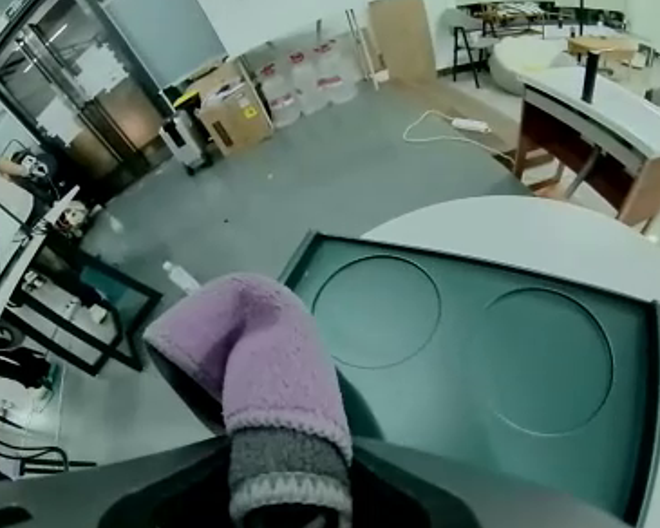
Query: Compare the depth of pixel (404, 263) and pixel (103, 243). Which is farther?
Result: Between pixel (404, 263) and pixel (103, 243), the object deeper in the scene is pixel (103, 243).
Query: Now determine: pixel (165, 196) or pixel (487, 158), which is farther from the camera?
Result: Of the two, pixel (165, 196) and pixel (487, 158), the farther is pixel (165, 196).
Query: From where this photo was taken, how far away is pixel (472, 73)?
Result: Pixel (472, 73) lies at roughly 2.51 m from the camera.
